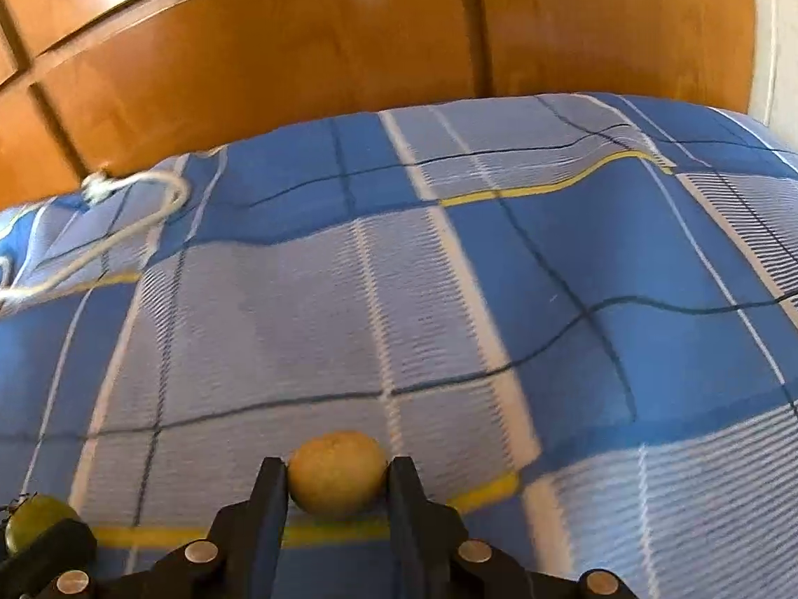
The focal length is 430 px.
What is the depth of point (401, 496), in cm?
10.1
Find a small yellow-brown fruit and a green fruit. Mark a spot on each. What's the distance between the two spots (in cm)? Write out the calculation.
Small yellow-brown fruit: pixel (339, 472), depth: about 11.1 cm
Green fruit: pixel (38, 514), depth: about 11.8 cm
Difference in the image plane: about 10.9 cm
Depth difference = 11.8 - 11.1 = 0.7 cm
Straight-line distance = sqrt(difference in the image plane^2 + depth difference^2) = sqrt(10.9^2 + 0.7^2) = 10.9 cm
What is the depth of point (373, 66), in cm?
30.1
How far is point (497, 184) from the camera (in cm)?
21.1
